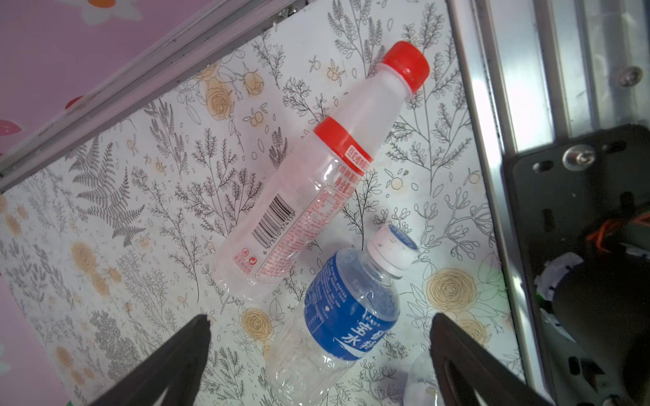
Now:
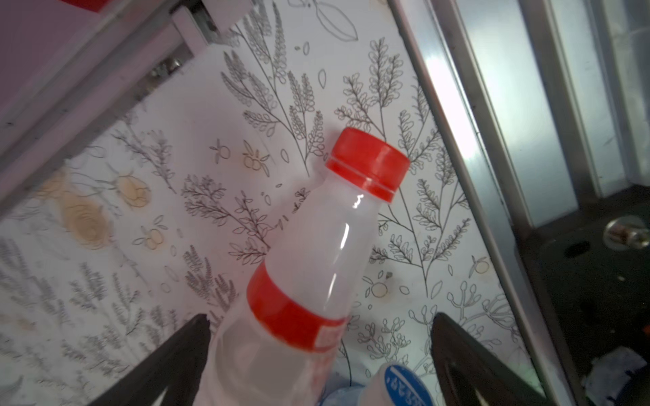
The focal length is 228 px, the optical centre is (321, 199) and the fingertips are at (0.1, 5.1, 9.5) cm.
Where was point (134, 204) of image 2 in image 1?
[252, 92]
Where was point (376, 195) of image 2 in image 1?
[407, 82]
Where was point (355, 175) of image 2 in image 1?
[398, 66]
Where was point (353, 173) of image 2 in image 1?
[397, 65]
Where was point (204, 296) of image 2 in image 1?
[277, 166]
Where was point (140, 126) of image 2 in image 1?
[270, 40]
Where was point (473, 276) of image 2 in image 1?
[466, 184]
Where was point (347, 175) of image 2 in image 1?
[393, 65]
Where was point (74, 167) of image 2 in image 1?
[223, 62]
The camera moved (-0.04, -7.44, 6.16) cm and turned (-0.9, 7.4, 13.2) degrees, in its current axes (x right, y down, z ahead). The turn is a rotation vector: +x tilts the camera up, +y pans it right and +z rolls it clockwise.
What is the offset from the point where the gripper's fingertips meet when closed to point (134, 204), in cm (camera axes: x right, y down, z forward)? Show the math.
Match in image 1: (252, 92)
Lens distortion: small, but non-square pixels can throw off triangulation
Depth by eye ≈ 12.8 cm
Right of the camera = (x − centre x) × depth / focal length = (134 − 321) × 12.8 / 228 = -10.5 cm
Down from the camera = (y − centre y) × depth / focal length = (204 − 199) × 12.8 / 228 = 0.3 cm
Offset = (right, down, depth) − fingertips = (-10.5, 0.3, 12.8) − (0.1, 5.1, 9.5) = (-10.6, -4.8, 3.3) cm
Is that point where the fingertips would close? no
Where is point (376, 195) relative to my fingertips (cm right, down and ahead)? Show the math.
Match in image 1: (407, 82)
Lens distortion: small, but non-square pixels can throw off triangulation
Depth by eye ≈ 9.6 cm
Right of the camera = (x − centre x) × depth / focal length = (376 − 321) × 9.6 / 228 = 2.3 cm
Down from the camera = (y − centre y) × depth / focal length = (195 − 199) × 9.6 / 228 = -0.2 cm
Offset = (right, down, depth) − fingertips = (2.3, -0.2, 9.6) − (0.1, 5.1, 9.5) = (2.2, -5.3, 0.1) cm
Is that point where the fingertips would close? no
